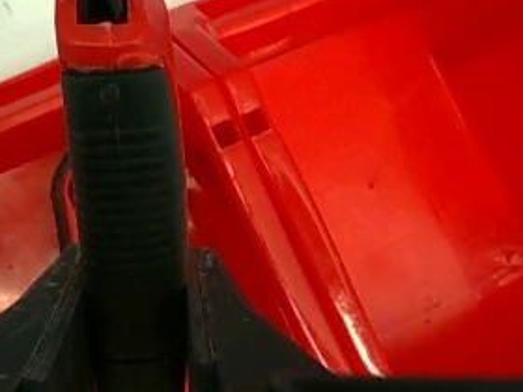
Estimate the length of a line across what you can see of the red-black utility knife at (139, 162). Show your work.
Physical size ≈ 1.7 cm
Endpoints: (71, 170), (182, 158)
Apparent size = √((182 − 71)² + (170 − 158)²) = 112 px
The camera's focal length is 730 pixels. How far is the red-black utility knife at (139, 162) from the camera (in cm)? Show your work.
Distance from the camera = focal length × physical size / apparent size = 730 × 1.7 / 112 = 11.1 cm
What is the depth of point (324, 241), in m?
0.20
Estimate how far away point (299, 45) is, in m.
0.28
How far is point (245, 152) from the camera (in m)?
0.20
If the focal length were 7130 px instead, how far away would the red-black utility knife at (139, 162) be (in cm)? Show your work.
Distance from the camera = focal length × physical size / apparent size = 7130 × 1.7 / 112 = 108.2 cm
